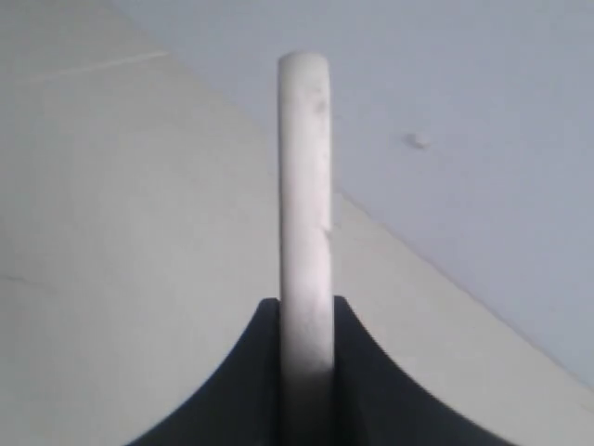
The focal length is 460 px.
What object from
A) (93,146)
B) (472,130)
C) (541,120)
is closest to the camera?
(541,120)

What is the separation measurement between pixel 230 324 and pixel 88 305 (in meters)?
0.132

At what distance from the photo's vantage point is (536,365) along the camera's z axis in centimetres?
46.8

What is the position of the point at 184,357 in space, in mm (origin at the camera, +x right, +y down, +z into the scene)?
(-98, 134, 405)

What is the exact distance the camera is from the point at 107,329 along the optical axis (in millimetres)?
413

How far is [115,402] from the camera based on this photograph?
0.368m

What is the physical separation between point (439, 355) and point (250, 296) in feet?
0.645

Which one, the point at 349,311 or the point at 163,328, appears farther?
the point at 163,328

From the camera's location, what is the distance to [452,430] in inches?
2.50

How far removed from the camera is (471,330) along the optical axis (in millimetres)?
486

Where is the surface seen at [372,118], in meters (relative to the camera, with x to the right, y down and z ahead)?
(0.087, -0.098, 0.518)

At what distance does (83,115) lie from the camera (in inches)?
25.43

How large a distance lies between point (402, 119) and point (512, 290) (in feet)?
0.689

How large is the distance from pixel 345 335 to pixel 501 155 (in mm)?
379

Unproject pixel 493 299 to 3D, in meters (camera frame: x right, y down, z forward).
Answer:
(0.213, 0.102, 0.496)

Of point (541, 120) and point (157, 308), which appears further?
point (157, 308)

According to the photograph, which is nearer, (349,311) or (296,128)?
(296,128)

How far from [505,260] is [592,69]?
200mm

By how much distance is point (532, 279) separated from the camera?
452 mm

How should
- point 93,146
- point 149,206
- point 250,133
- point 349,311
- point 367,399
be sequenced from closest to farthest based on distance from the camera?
point 367,399 < point 349,311 < point 149,206 < point 93,146 < point 250,133

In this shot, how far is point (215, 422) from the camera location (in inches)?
2.67

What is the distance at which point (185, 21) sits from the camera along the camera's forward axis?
721 millimetres

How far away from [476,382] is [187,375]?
0.887ft
